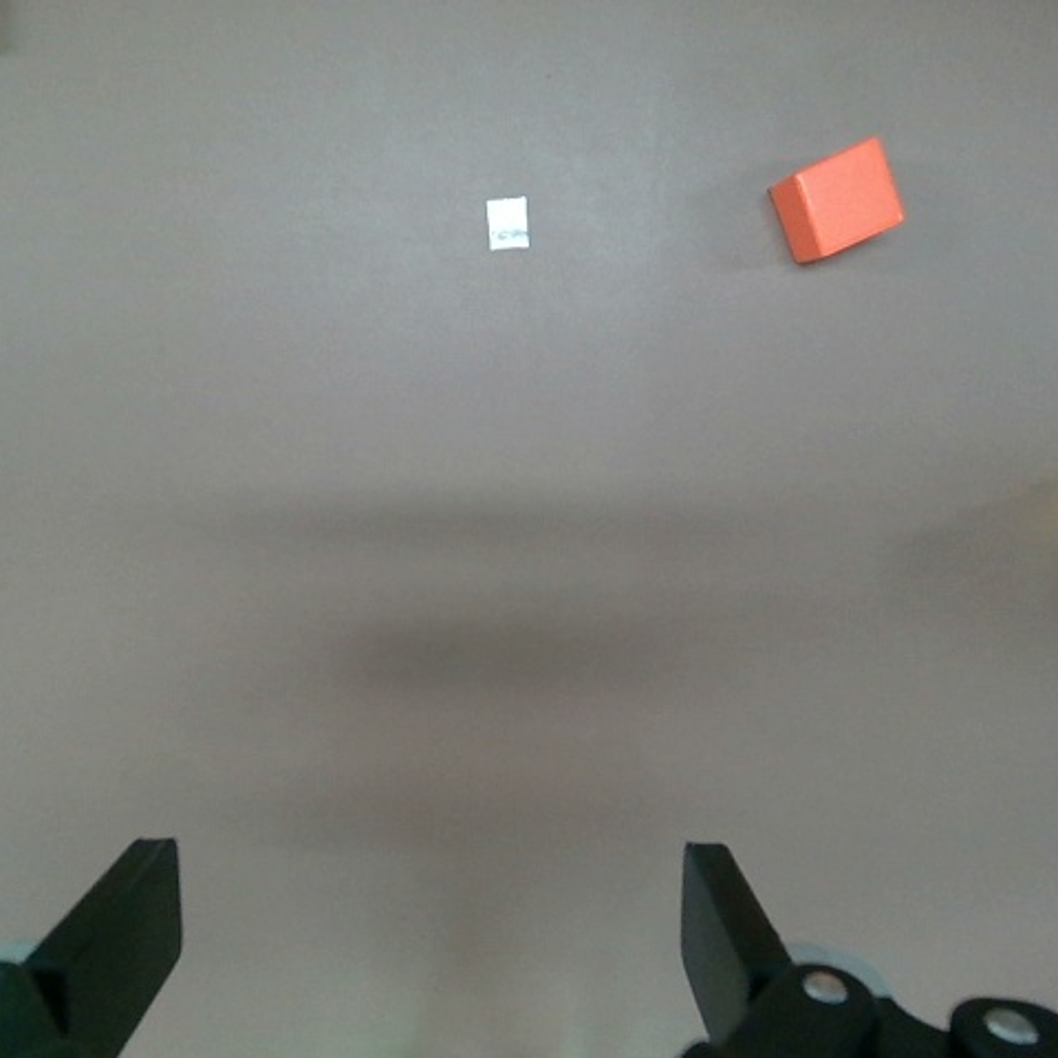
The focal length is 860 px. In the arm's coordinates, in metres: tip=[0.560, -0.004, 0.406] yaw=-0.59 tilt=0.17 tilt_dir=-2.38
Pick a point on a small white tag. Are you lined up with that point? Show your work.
Small white tag: pixel (508, 214)
Spot straight below the gripper: (493, 474)
Error right in the image: about 0.012 m
Error up in the image: about 0.162 m
Image right, in the arm's axes = (cos(yaw), sin(yaw)) = (cos(-0.59), sin(-0.59)) = (0.831, -0.556)
Image up, in the arm's axes = (-sin(yaw), cos(yaw)) = (0.556, 0.831)
Move = error right * image right + error up * image up = 0.012 * (0.831, -0.556) + 0.162 * (0.556, 0.831) = (0.100, 0.128) m
Goal = tip + move = (0.560, -0.004) + (0.100, 0.128) = (0.660, 0.124) m
Length of the move = sqrt(0.100^2 + 0.128^2) = 0.162 m
Lined up (within 0.02 m)? 0.162 >= 0.02, so no
